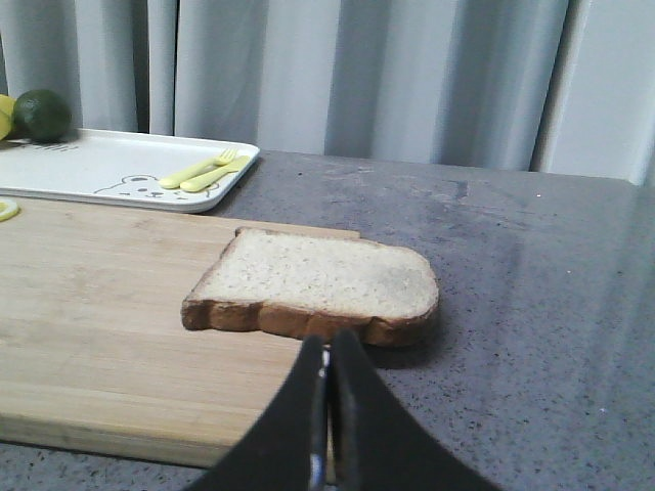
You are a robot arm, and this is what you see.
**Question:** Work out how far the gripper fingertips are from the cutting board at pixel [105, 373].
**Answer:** 159 millimeters.

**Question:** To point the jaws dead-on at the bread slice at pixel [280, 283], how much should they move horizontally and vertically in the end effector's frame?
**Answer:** Left: 29 millimeters, down: 58 millimeters.

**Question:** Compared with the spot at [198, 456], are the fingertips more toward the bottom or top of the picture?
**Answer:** Top.

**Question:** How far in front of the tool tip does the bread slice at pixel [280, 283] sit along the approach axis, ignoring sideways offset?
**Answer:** 163 millimeters.

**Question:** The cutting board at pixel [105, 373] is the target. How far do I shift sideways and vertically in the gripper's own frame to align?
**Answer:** Left: 104 millimeters, down: 71 millimeters.

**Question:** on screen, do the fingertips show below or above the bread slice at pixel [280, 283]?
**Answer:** Below.

